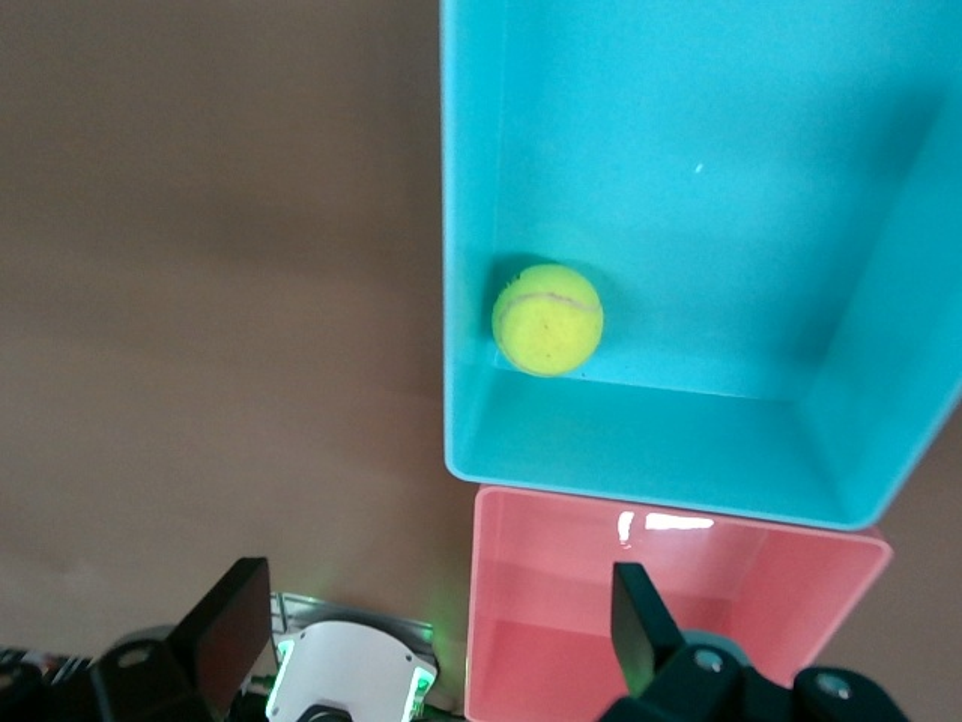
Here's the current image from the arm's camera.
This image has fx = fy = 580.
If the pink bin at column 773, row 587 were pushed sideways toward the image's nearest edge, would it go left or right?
right
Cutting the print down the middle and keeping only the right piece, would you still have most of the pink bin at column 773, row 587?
yes
